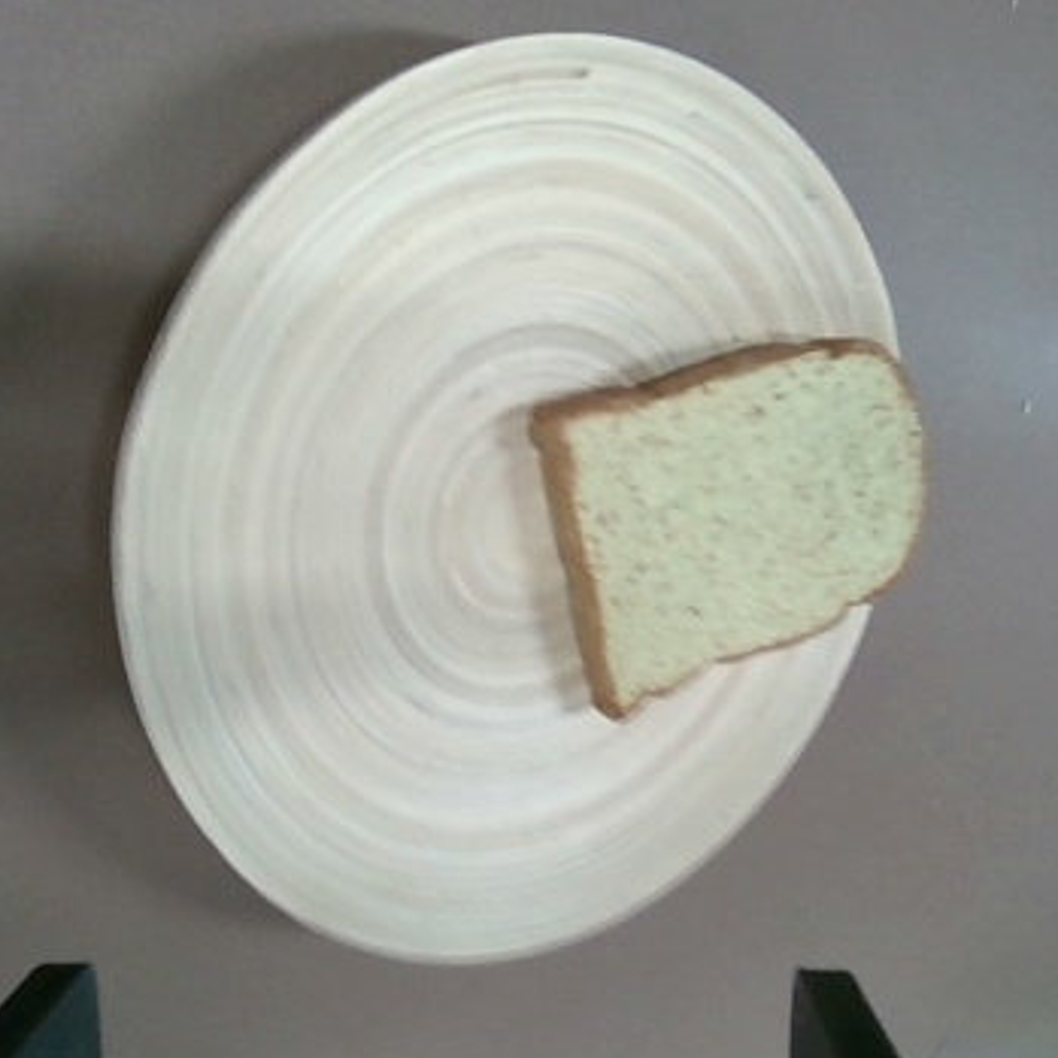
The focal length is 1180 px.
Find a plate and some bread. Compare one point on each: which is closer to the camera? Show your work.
Plate: at (547, 216), depth ≈ 36.8 cm
Bread: at (735, 498), depth ≈ 41.9 cm
Depths: 36.8 < 41.9
Closer: plate
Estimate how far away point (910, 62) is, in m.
0.465
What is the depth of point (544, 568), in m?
0.420
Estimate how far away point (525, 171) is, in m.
0.355
